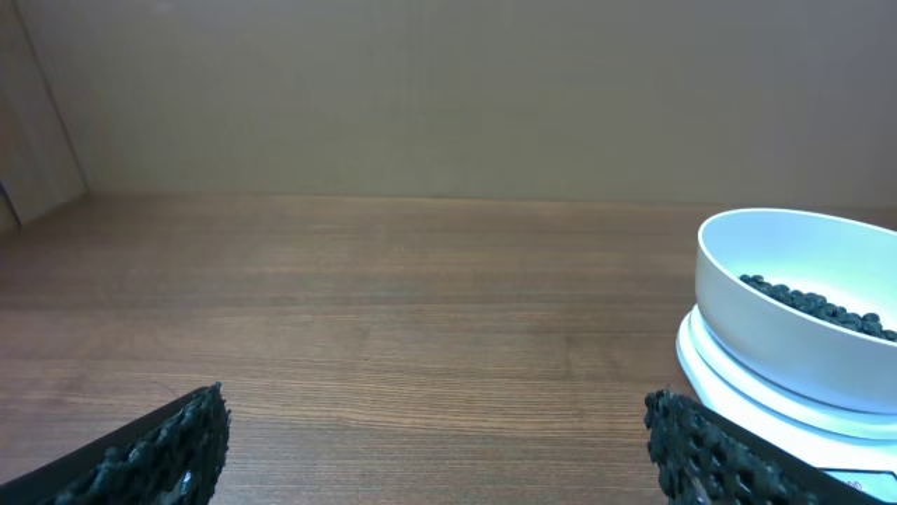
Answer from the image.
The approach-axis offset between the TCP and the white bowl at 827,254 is 23.9 cm.
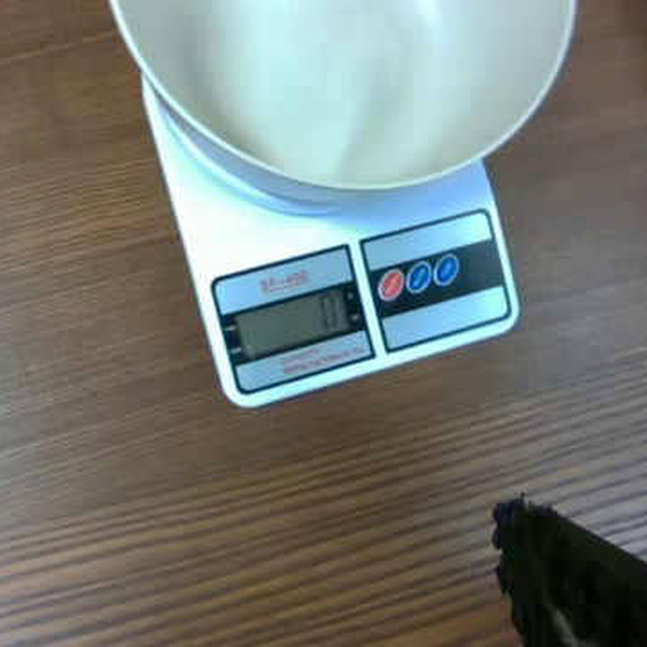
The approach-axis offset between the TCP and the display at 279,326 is 17.1 cm.
